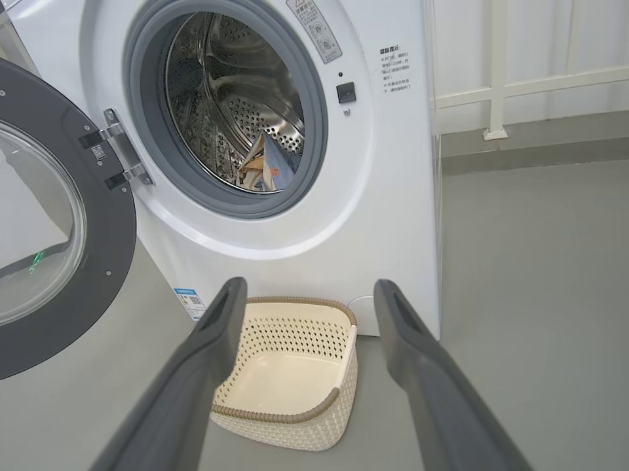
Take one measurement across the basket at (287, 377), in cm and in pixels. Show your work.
Actual size ≈ 21.3 cm
Endpoints: (274, 444), (305, 297)
Size in the image = √((305 − 274)² + (444 − 297)²) = 150 px
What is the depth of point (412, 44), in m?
0.31
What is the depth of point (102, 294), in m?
0.51
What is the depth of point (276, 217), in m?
0.51
